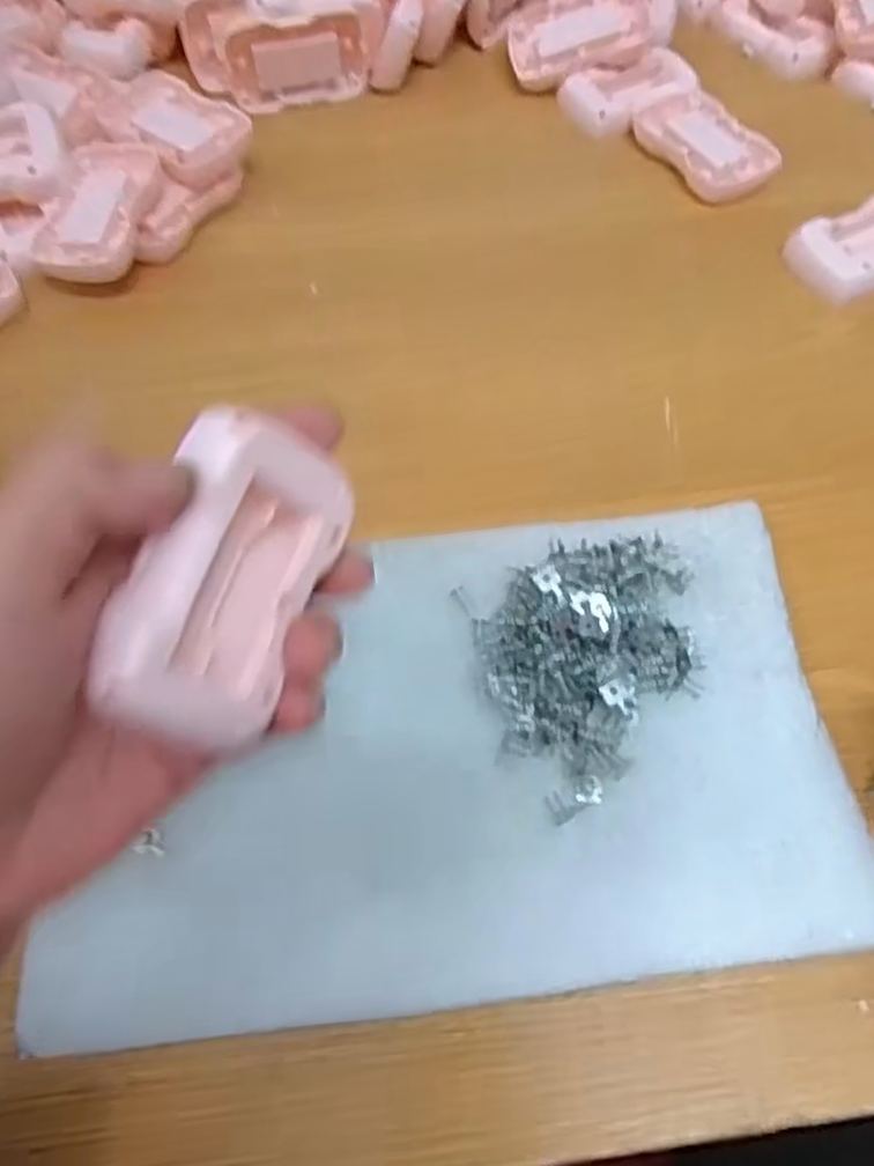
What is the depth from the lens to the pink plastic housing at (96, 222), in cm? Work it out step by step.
Edge pixels: (125, 143), (71, 283)
True size across the view ≈ 8.4 cm
Size in the image = √((125 − 71)² + (283 − 143)²) = 150 px
Focal length ≈ 820 px
Depth = focal length × true size / size in the image = 820 × 8.4 / 150 = 45.9 cm
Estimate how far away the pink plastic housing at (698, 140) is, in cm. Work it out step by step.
Edge pixels: (656, 100), (757, 188)
True size across the view ≈ 8.3 cm
Size in the image = √((757 − 656)² + (188 − 100)²) = 134 px
Depth = focal length × true size / size in the image = 820 × 8.3 / 134 = 50.8 cm
